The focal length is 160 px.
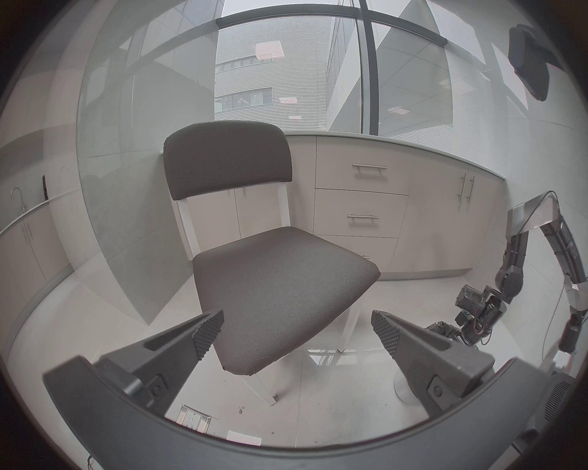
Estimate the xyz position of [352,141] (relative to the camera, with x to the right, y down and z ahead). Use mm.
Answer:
(235, -382, 568)

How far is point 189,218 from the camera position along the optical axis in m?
0.41

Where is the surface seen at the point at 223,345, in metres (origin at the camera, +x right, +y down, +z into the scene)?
(-0.100, 0.154, 0.183)

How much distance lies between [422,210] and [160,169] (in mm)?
1351

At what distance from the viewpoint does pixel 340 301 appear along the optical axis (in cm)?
26.8

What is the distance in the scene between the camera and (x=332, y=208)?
709 mm

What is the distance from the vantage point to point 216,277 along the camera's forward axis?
322 mm

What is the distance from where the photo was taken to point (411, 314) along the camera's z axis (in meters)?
0.67

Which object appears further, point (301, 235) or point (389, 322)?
point (301, 235)

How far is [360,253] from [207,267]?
72.3 centimetres

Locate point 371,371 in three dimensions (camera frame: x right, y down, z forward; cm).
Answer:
(29.6, 53.0, 45.6)

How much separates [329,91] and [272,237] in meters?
1.15

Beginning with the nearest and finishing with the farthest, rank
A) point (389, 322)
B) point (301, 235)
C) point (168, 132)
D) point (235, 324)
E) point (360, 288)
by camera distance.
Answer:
1. point (389, 322)
2. point (235, 324)
3. point (360, 288)
4. point (301, 235)
5. point (168, 132)

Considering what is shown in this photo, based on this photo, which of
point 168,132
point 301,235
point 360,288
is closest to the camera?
point 360,288

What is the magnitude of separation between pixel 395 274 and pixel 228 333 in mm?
1030

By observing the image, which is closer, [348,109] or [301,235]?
[301,235]

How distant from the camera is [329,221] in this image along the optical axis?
0.74m

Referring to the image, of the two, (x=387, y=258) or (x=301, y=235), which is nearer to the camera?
(x=301, y=235)

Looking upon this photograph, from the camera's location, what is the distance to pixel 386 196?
65.4cm

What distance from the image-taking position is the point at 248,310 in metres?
0.24

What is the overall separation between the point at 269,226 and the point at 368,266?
540 mm

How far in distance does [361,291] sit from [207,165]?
0.48 m

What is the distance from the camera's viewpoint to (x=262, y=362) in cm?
17.0
